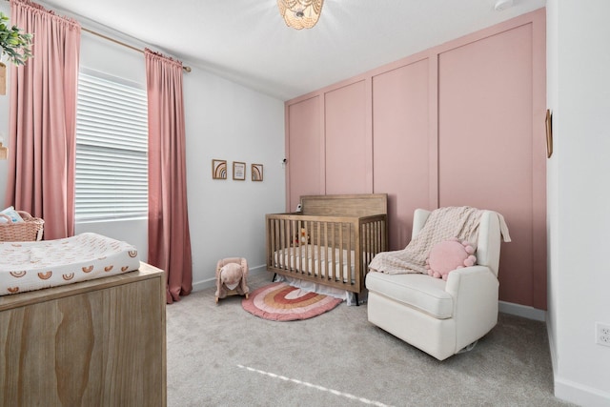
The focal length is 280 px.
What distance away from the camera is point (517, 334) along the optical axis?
2078mm

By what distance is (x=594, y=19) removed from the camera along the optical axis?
1311 millimetres

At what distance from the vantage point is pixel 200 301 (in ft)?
9.19

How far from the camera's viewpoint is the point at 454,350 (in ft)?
5.55

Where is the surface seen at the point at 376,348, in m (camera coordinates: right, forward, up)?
(0.49, 1.90, -0.98)

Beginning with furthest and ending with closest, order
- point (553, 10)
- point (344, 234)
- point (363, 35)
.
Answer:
point (344, 234) → point (363, 35) → point (553, 10)

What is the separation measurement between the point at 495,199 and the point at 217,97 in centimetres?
314

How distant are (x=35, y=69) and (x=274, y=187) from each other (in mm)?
2688

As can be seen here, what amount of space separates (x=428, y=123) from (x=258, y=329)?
252cm

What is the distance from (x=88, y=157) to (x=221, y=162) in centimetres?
132

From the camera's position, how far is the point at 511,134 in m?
2.41

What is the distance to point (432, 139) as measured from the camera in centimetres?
283

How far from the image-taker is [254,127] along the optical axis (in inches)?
150

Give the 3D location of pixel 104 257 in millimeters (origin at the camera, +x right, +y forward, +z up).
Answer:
(-651, 909, -176)

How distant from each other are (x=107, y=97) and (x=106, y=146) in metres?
0.44

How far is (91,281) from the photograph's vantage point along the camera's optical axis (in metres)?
0.87

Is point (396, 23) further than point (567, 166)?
Yes

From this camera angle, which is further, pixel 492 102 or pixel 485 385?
pixel 492 102

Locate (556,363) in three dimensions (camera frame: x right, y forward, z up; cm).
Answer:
(134, 150, -86)

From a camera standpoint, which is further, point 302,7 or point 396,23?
point 396,23

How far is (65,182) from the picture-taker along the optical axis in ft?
7.18

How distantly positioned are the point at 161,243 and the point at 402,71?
10.2ft

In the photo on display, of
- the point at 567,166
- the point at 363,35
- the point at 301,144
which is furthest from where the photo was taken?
the point at 301,144
